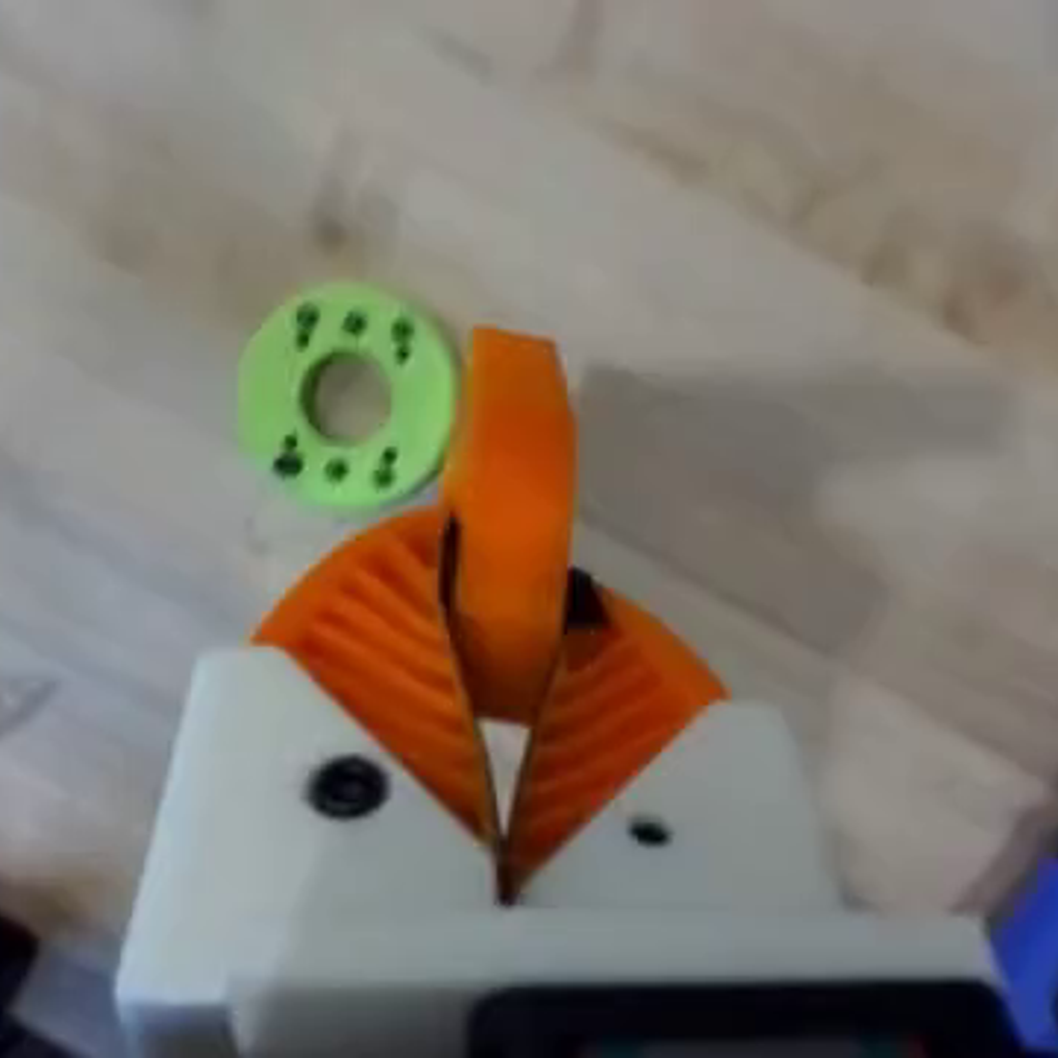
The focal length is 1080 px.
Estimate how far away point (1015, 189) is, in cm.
41.7
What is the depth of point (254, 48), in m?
0.427
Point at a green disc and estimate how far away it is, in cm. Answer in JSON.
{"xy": [345, 318], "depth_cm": 41.9}
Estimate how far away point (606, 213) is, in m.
0.427
